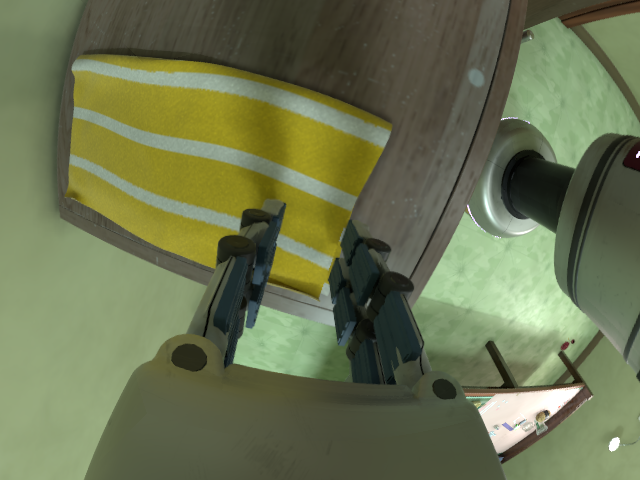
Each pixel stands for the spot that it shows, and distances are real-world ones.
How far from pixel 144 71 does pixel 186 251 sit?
0.158m

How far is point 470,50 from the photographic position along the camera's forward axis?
127 millimetres

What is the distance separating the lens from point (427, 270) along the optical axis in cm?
20.1

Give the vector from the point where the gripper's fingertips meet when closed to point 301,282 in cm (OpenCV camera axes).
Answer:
(-0.8, 2.3, 5.8)

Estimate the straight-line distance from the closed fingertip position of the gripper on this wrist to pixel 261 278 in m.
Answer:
0.047

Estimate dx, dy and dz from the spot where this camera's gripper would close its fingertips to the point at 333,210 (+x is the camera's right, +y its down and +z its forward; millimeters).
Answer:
(16, -32, 33)

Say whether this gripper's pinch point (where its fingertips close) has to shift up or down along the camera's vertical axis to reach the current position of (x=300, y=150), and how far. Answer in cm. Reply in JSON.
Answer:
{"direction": "up", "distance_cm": 7.2}

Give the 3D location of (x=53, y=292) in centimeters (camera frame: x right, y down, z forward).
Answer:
(-37.3, 7.4, 21.3)

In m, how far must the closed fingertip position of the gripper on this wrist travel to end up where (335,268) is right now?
0.024

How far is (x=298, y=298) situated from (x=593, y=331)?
2889 mm

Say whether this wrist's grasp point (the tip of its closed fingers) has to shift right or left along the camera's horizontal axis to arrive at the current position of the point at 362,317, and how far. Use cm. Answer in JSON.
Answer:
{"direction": "right", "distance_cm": 2.8}

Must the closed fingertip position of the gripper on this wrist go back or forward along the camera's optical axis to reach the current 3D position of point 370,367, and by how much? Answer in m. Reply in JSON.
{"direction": "back", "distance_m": 0.056}

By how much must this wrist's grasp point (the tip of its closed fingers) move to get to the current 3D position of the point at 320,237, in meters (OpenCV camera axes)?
(0.007, -0.013, 0.042)

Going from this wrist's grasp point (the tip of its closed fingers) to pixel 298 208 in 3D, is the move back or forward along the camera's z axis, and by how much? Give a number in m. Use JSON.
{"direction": "forward", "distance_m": 0.034}

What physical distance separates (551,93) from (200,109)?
141.7 cm

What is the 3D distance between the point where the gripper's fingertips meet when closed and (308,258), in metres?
0.050

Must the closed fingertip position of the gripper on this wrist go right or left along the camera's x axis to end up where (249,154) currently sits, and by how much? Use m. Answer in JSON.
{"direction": "left", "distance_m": 0.043}

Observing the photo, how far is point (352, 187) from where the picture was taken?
0.173m

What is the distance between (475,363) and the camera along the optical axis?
53.81 inches

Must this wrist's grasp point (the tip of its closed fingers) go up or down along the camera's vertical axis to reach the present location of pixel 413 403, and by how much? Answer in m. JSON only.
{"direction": "down", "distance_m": 0.026}
